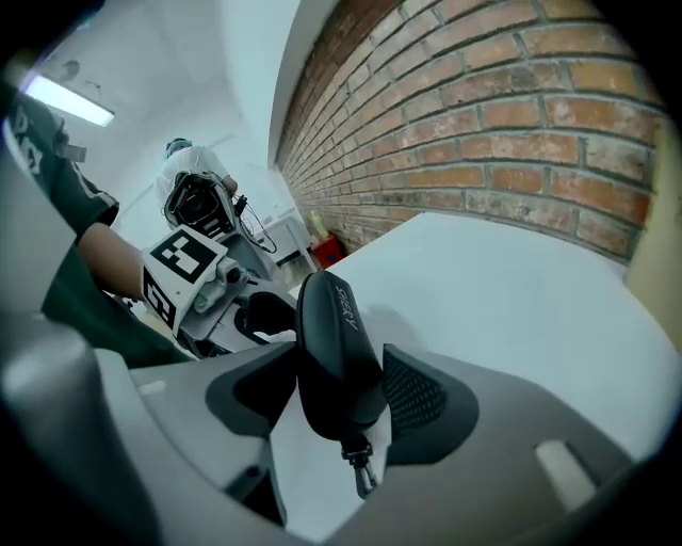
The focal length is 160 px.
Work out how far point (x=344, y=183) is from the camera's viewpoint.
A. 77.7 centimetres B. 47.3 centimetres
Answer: A.
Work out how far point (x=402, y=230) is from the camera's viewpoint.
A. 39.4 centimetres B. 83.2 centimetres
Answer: A.
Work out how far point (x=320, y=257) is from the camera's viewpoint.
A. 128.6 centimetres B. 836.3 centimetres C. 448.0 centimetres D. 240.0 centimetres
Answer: A.
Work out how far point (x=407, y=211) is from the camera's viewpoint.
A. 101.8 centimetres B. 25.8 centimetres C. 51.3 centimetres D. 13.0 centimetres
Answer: C.
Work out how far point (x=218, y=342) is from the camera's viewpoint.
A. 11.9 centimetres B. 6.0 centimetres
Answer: A.
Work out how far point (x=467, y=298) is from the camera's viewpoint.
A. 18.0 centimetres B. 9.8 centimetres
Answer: A.
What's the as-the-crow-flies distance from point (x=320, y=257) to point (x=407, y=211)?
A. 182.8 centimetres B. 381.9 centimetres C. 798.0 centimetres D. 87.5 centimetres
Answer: D.
